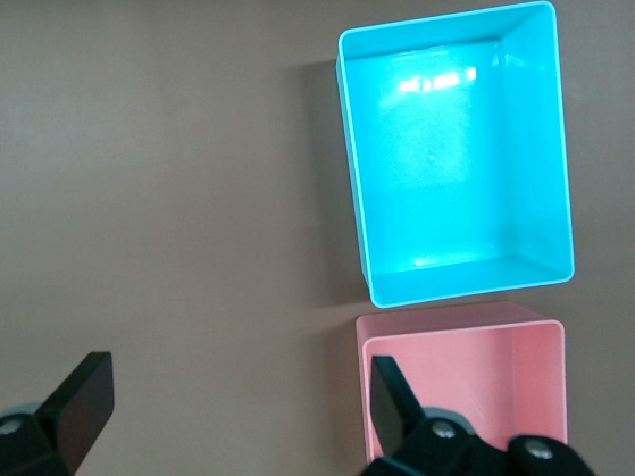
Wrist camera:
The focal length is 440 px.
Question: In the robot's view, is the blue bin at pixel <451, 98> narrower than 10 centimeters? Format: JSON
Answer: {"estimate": false}

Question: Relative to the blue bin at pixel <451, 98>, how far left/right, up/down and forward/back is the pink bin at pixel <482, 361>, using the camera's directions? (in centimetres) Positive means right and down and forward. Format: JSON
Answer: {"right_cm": 5.9, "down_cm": 36.4, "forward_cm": 3.6}

